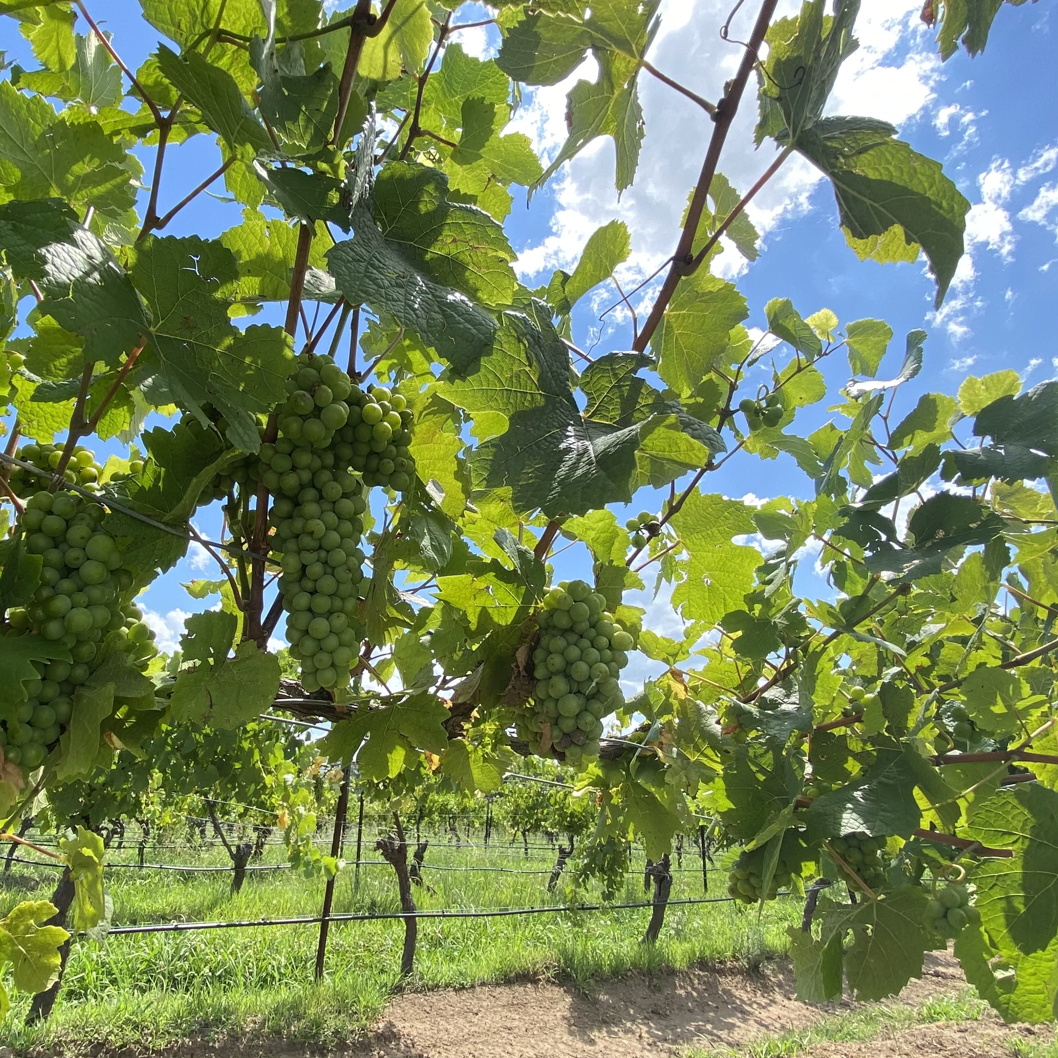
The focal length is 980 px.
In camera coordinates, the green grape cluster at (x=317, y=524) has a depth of 0.488 m.
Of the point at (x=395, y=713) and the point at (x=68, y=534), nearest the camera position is the point at (x=68, y=534).
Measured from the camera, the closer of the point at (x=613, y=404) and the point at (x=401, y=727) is the point at (x=613, y=404).
